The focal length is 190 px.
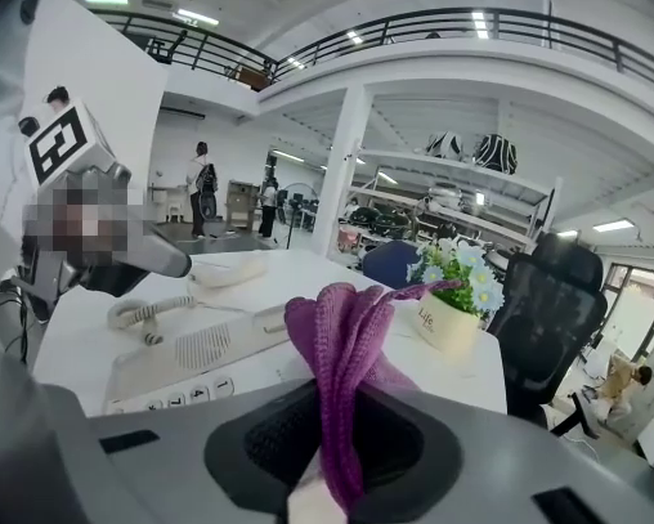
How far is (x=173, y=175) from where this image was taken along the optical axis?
3437 mm

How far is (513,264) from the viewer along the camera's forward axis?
67.5 centimetres

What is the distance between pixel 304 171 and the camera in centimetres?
502.9

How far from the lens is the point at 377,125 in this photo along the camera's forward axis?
2957 mm

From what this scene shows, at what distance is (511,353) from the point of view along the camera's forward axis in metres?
0.606

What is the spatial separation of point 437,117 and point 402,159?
1.407 metres

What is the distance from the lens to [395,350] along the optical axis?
268mm

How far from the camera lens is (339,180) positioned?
7.020 feet

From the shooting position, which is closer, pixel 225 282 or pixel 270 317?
pixel 270 317

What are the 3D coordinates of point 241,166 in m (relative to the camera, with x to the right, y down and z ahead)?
(-2.060, -2.312, 4.339)

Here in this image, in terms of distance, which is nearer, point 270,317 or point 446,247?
point 270,317

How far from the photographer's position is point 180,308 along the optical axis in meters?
0.256

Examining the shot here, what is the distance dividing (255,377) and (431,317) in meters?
0.295

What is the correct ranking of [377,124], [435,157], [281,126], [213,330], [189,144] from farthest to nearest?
[281,126] → [189,144] → [377,124] → [435,157] → [213,330]

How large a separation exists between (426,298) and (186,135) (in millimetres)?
5102

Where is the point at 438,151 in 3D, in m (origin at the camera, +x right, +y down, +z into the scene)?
(0.996, -1.041, 1.520)

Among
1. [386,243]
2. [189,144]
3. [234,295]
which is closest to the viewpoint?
[234,295]

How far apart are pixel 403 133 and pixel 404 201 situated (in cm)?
240.1

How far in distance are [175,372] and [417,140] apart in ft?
14.280

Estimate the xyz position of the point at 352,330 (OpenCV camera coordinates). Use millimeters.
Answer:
(13, 35, 95)

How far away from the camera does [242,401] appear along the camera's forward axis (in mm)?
67

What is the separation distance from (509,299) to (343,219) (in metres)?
1.848
